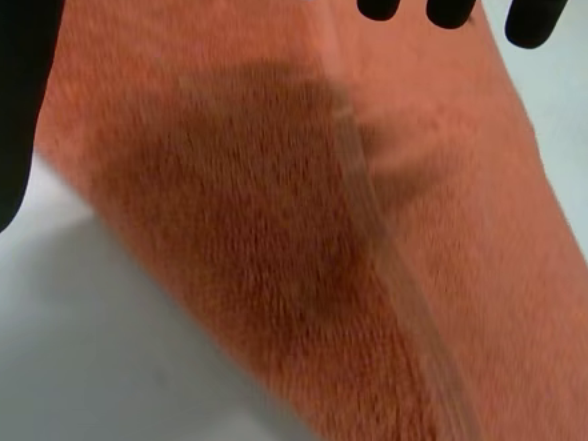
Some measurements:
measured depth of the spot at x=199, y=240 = 7 inches
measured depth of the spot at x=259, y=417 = 6 inches
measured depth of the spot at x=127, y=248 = 6 inches
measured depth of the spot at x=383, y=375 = 7 inches
